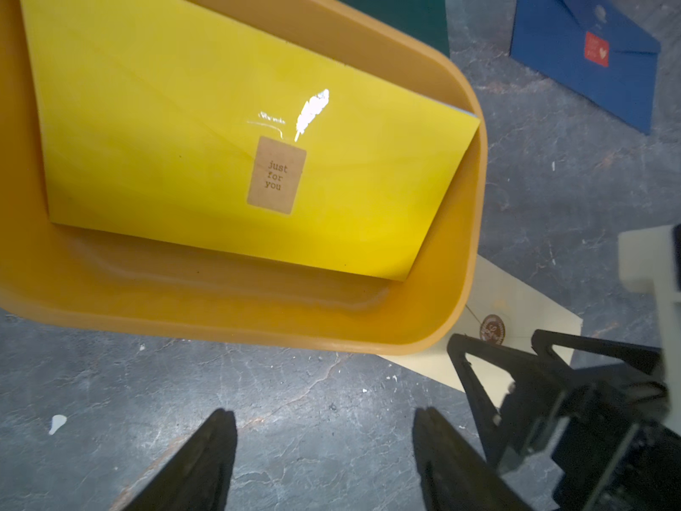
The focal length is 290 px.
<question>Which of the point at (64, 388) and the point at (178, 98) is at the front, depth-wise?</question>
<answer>point at (178, 98)</answer>
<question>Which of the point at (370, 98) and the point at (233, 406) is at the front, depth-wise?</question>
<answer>point at (370, 98)</answer>
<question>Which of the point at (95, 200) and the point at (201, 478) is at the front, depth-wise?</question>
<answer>point at (201, 478)</answer>
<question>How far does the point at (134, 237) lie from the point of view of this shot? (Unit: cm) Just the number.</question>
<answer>16.5</answer>
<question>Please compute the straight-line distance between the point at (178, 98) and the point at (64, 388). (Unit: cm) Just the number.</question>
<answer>16.4</answer>
